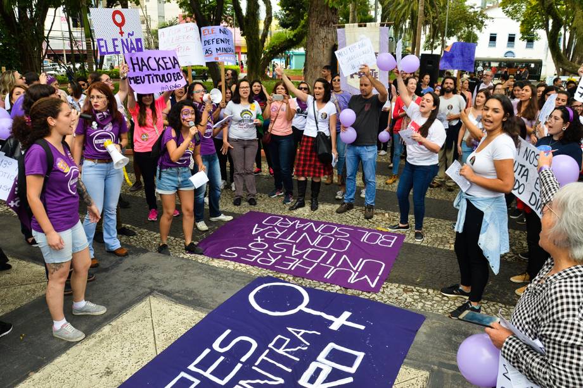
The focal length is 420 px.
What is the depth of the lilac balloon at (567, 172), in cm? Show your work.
Edge pixels: (561, 154), (561, 186)
Physical span ≈ 23.8 cm
Apparent span = 186 − 154 = 32 px
Depth = focal length × physical span ÷ apparent span = 420 × 23.8 ÷ 32 = 312.4 cm
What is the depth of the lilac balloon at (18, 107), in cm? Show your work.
Edge pixels: (23, 93), (12, 118)
Physical span ≈ 31.0 cm
Apparent span = √((23 − 12)² + (118 − 93)²) = 27 px
Depth = focal length × physical span ÷ apparent span = 420 × 31.0 ÷ 27 = 482.2 cm
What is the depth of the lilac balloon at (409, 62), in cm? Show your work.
Edge pixels: (399, 64), (420, 64)
Physical span ≈ 27.5 cm
Apparent span = 420 − 399 = 21 px
Depth = focal length × physical span ÷ apparent span = 420 × 27.5 ÷ 21 = 550.0 cm
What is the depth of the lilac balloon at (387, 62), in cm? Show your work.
Edge pixels: (376, 62), (396, 62)
Physical span ≈ 28.1 cm
Apparent span = 396 − 376 = 20 px
Depth = focal length × physical span ÷ apparent span = 420 × 28.1 ÷ 20 = 590.1 cm
